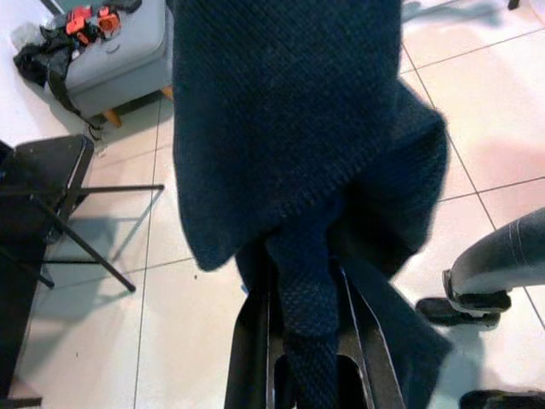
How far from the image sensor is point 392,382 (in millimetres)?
63

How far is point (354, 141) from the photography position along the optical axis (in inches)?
2.50

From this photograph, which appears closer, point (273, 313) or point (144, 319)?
point (273, 313)

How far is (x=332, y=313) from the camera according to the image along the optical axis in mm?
69

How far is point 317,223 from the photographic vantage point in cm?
6.9

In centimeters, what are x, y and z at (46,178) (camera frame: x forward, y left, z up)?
(89.2, 58.9, 6.9)

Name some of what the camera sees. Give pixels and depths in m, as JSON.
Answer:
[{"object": "black folding chair", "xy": [43, 197], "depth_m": 0.818}]

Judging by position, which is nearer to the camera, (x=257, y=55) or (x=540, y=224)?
(x=257, y=55)

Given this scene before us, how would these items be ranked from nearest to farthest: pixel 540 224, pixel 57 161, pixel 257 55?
pixel 257 55
pixel 540 224
pixel 57 161

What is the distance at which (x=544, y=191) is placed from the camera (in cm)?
83.9

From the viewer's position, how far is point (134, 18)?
119.4 centimetres

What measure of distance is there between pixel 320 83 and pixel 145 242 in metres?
1.110

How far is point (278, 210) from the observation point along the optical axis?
2.58 inches

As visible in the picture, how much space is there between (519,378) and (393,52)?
87.3cm

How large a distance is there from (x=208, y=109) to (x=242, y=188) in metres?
0.017

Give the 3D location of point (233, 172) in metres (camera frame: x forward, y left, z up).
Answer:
(0.069, 0.008, 0.006)

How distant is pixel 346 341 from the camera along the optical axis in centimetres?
6.9

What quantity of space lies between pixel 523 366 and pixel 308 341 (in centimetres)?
86.5
